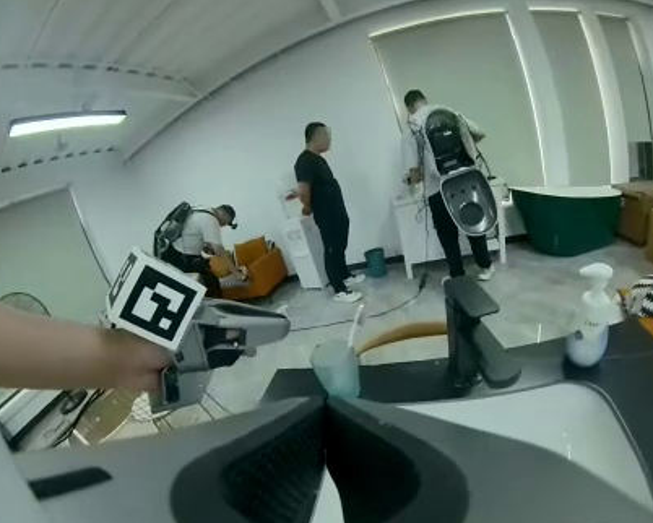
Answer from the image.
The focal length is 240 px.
The spot at pixel column 121, row 197 vs the spot at pixel column 229, row 77, which is nearer the lens?
A) the spot at pixel column 229, row 77 B) the spot at pixel column 121, row 197
Answer: A
Quick one: the spot at pixel column 509, row 195 or the spot at pixel column 285, row 77, which is farther out from the camera?
A) the spot at pixel column 509, row 195 B) the spot at pixel column 285, row 77
Answer: B
What's the camera depth reading for the spot at pixel column 244, row 86?
A) 12.74 m B) 2.52 m C) 4.32 m D) 7.42 m
Answer: B
